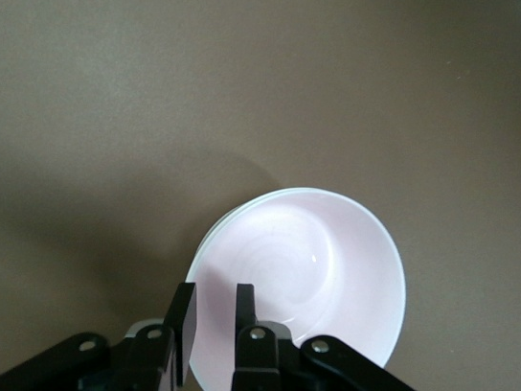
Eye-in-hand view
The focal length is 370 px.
> What is the projected distance from the fingertips to the pink bowl at <313, 287> along the approach direction? (Unit: cm)
4.6 centimeters
> Do we move right or left to line up with the pink bowl at <313, 287>?
right
